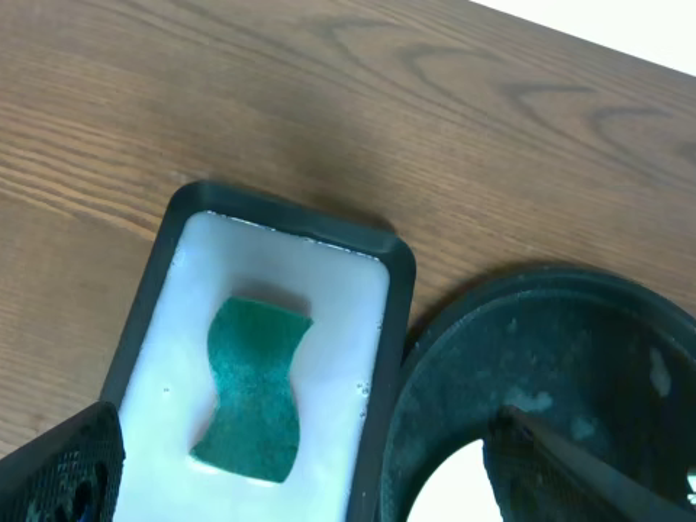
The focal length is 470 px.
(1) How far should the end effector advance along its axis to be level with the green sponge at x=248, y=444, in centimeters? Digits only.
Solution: 15.1
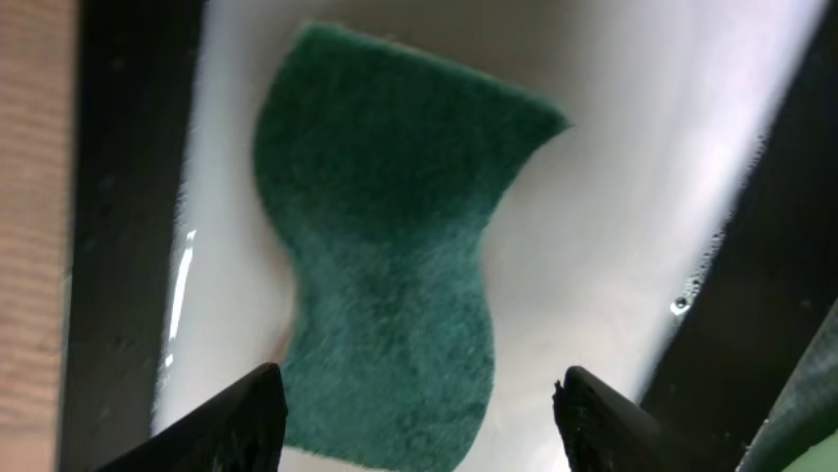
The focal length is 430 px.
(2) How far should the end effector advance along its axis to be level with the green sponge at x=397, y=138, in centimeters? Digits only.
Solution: 2.5
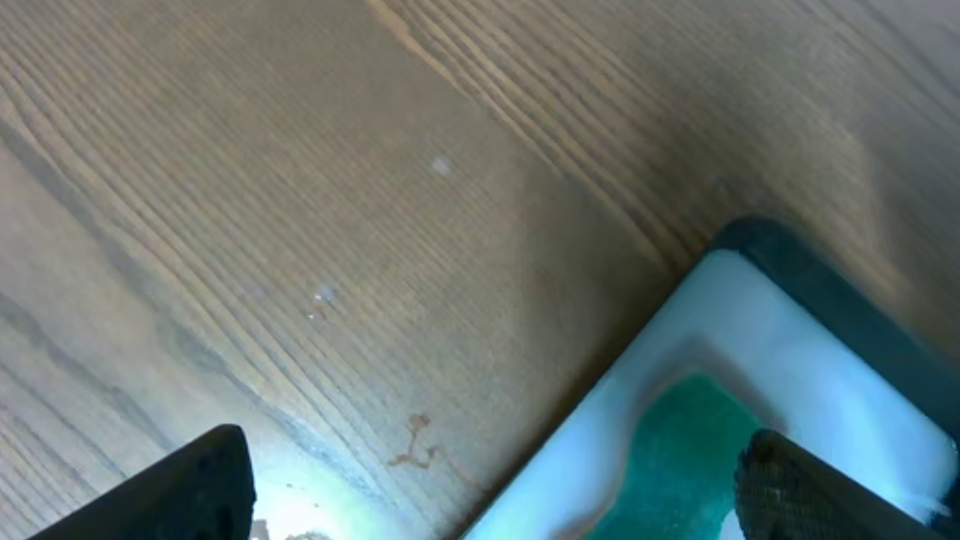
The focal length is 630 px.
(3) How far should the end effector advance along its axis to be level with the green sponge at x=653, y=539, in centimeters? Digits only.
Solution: 13.3
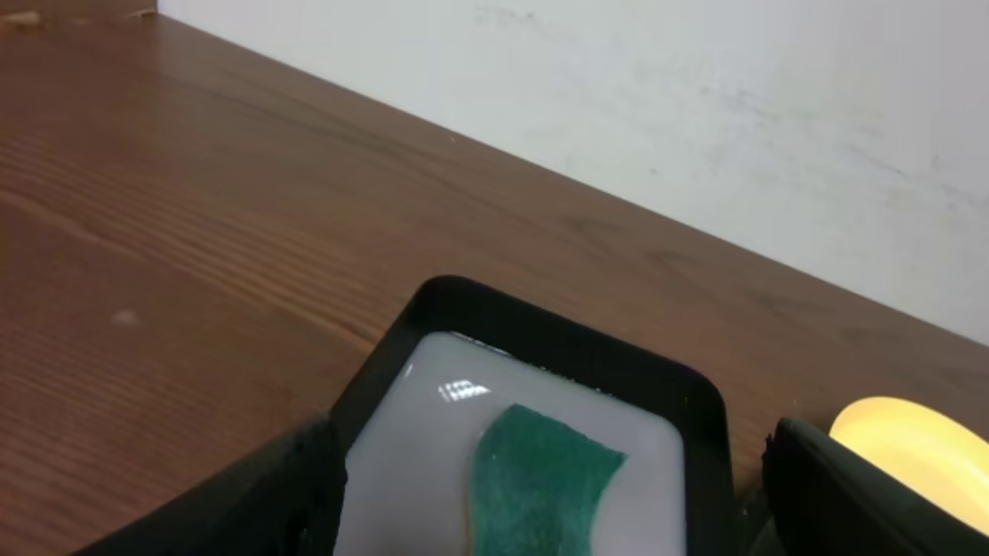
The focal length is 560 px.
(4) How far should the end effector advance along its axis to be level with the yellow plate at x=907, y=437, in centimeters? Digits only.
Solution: 20.3
